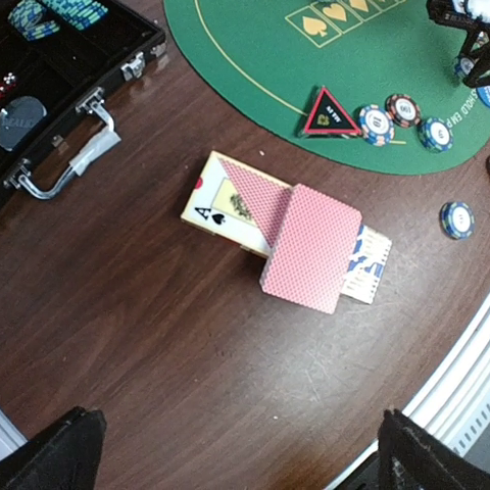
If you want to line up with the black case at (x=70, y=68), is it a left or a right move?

Left!

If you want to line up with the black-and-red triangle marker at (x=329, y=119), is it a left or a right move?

Right!

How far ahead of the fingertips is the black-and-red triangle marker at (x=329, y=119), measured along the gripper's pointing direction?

Estimated 273 mm.

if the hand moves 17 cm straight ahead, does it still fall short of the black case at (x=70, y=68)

Yep.

